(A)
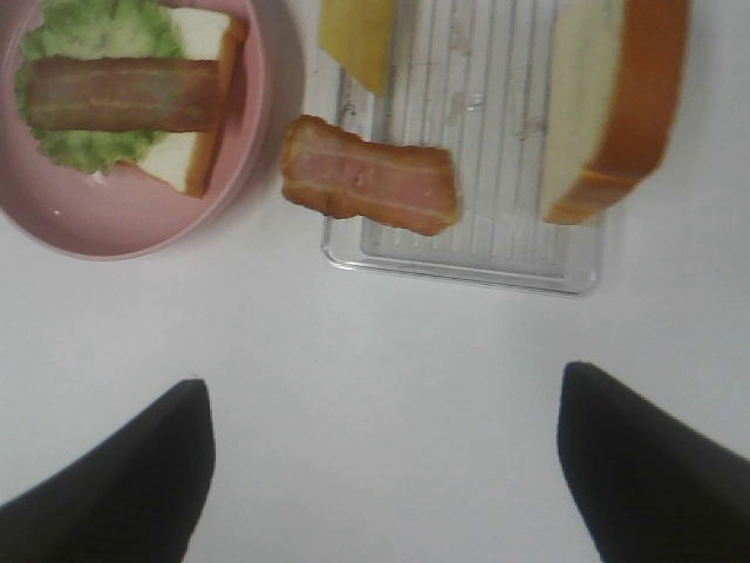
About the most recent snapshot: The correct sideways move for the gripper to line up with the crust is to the right.
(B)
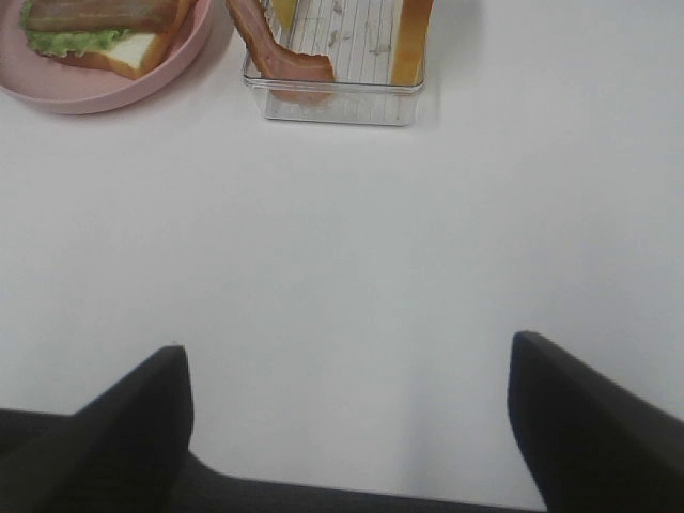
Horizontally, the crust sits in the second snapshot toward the left.
